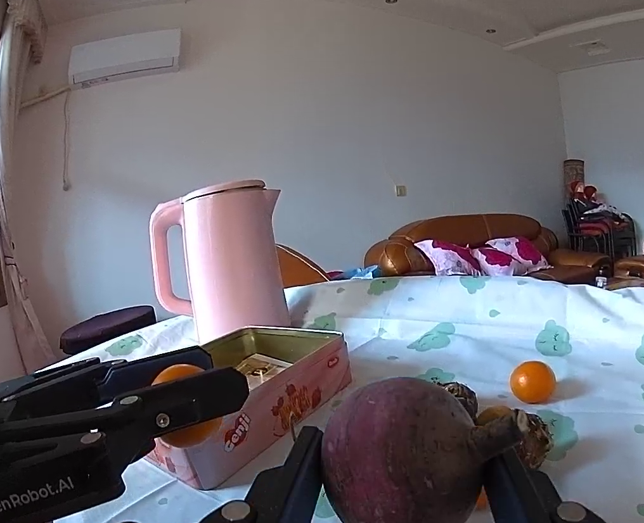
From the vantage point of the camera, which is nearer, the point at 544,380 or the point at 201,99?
the point at 544,380

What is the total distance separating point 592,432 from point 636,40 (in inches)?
177.41

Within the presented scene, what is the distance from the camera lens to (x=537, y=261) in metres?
2.860

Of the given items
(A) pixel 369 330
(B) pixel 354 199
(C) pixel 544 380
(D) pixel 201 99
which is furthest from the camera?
(B) pixel 354 199

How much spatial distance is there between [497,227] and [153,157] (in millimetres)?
2839

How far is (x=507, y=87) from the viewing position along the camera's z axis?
362.0 cm

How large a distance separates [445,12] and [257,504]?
3.989 metres

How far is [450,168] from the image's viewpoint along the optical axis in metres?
3.343

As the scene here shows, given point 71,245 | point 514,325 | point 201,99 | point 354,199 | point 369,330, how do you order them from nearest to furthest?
point 514,325
point 369,330
point 71,245
point 201,99
point 354,199

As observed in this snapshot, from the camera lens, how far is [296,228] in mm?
2841

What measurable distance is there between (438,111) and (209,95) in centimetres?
198.5

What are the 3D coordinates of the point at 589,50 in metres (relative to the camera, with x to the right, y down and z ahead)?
(2.718, -2.558, 3.118)

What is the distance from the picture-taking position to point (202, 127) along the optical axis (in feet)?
8.374

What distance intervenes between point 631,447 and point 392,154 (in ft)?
10.313

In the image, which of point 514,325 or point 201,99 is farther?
point 201,99

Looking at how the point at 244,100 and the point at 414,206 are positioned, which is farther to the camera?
the point at 414,206

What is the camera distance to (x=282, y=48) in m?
2.728

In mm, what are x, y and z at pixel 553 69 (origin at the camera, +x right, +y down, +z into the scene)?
(2687, -2597, 3857)

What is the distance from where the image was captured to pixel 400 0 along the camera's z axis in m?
2.863

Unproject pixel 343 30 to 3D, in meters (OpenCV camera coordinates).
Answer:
(0.078, -1.987, 2.908)

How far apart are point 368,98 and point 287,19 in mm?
975

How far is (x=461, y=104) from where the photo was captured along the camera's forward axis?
3381 mm

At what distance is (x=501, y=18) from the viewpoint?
2990 mm
